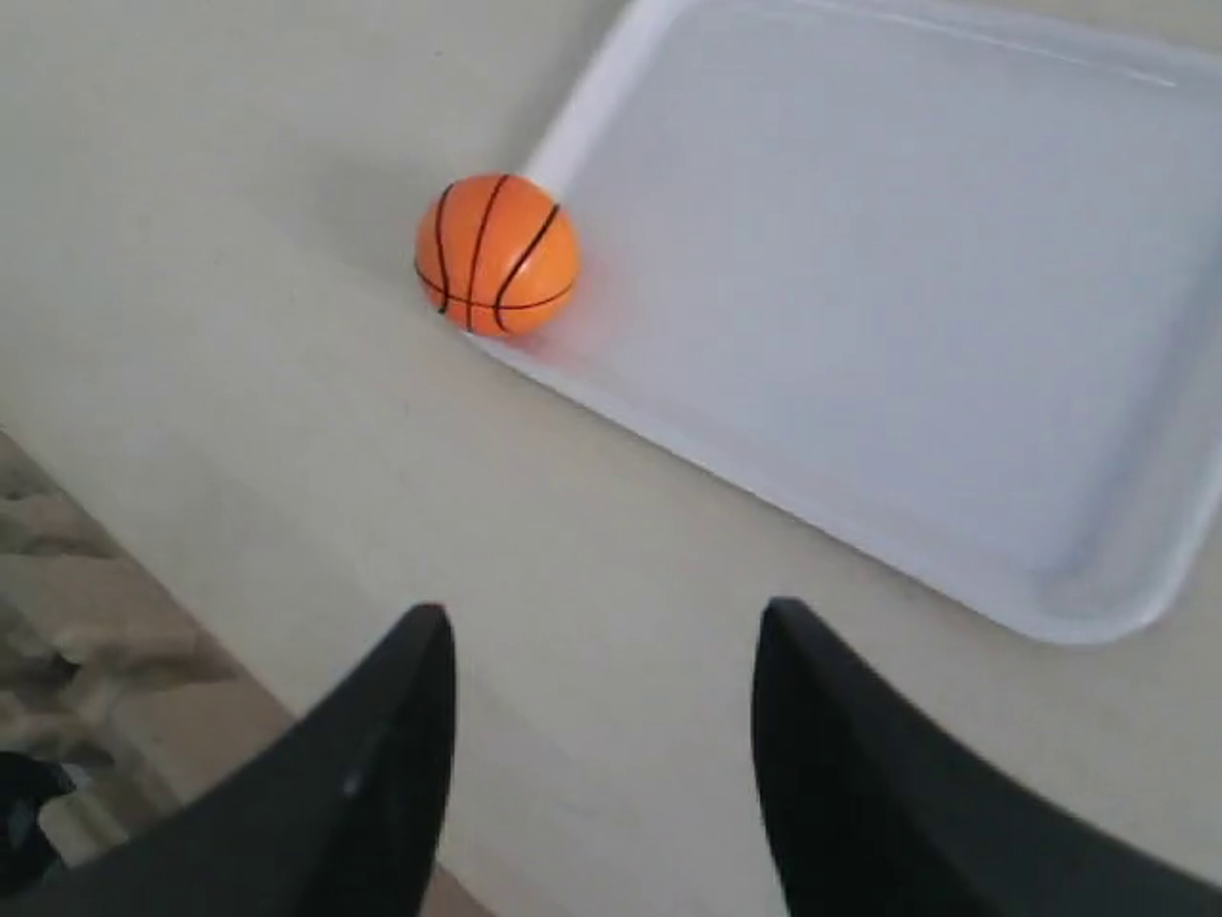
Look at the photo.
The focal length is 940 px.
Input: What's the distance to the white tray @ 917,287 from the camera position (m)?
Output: roughly 0.326 m
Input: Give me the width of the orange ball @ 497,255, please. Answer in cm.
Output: roughly 5.7 cm
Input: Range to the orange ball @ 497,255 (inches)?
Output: roughly 12.5 in
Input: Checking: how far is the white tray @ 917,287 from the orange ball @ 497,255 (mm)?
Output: roughly 145 mm
